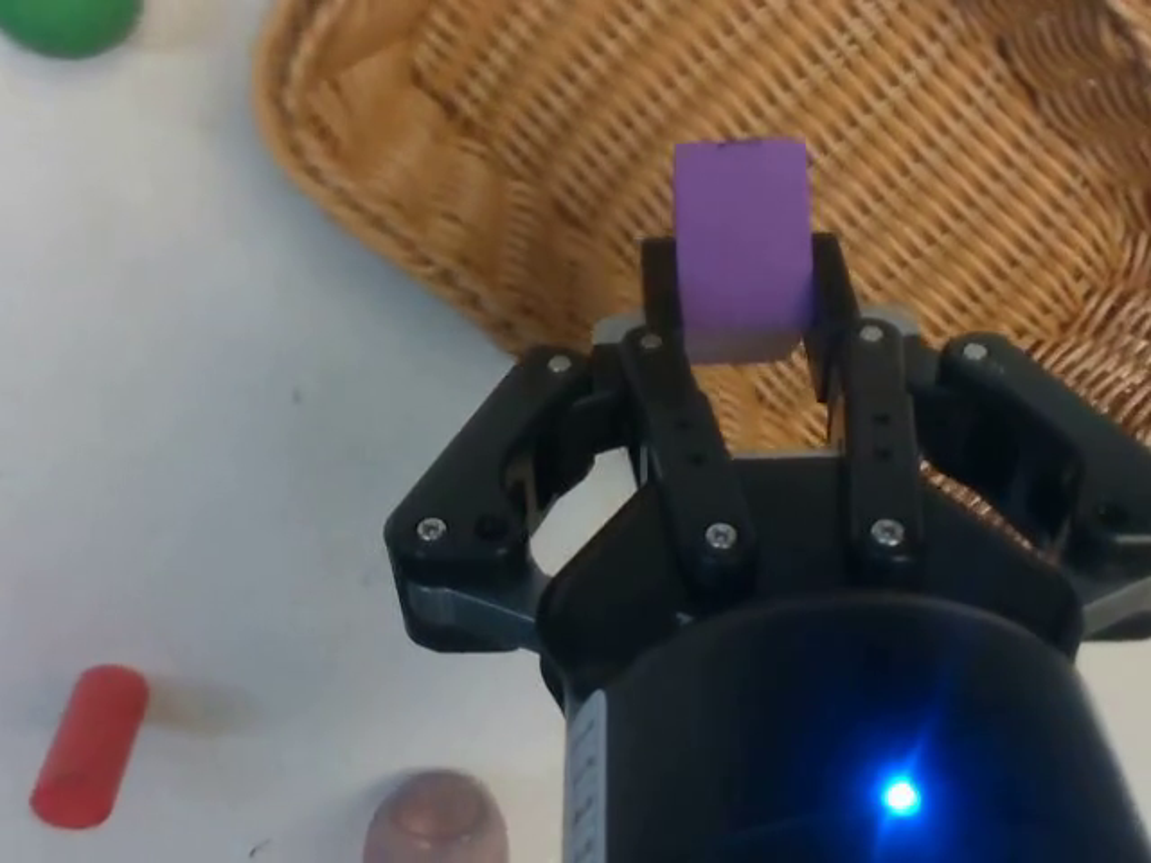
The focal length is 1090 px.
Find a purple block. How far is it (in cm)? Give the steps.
Position in the image: (738, 322)
Endpoints: (677, 253), (810, 248)
Size in the image = √((810 − 677)² + (253 − 248)²) = 133 px
True size ≈ 2.5 cm
Distance = focal length × true size ÷ size in the image = 1090 × 2.5 ÷ 133 = 20.5 cm
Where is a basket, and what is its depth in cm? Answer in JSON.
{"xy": [490, 139], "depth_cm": 33.9}
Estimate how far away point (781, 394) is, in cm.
39.8
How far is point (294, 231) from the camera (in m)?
0.357
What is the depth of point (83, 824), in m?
0.409
